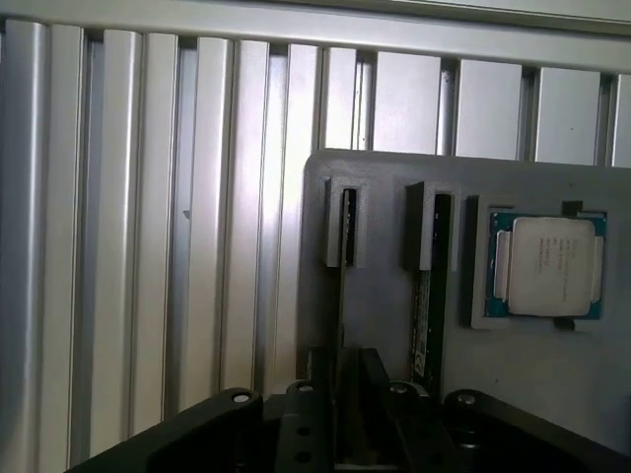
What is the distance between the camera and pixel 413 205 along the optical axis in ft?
0.532

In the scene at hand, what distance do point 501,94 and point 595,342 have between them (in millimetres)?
125

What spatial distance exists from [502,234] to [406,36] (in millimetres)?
99

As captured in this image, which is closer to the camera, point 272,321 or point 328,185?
point 328,185

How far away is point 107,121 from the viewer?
16.7 centimetres

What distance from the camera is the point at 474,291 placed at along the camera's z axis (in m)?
0.165

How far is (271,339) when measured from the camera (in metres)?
0.177

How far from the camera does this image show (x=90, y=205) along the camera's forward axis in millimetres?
170

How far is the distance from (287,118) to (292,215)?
0.043 m

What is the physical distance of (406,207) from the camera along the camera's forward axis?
171 mm

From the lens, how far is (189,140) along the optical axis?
0.173 metres

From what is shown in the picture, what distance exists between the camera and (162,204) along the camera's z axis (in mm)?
171

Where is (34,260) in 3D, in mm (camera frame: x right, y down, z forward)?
(-122, 9, 166)

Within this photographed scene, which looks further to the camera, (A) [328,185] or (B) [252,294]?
(B) [252,294]

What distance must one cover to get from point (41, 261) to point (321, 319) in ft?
0.409

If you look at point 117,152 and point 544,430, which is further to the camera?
point 117,152

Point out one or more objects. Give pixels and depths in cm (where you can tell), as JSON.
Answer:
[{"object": "grey holder", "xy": [384, 296], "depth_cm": 17.2}, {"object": "processor", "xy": [547, 266], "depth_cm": 16.3}, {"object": "ram", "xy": [342, 296]}]

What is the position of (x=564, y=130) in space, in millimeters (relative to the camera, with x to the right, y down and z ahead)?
(119, -53, 183)
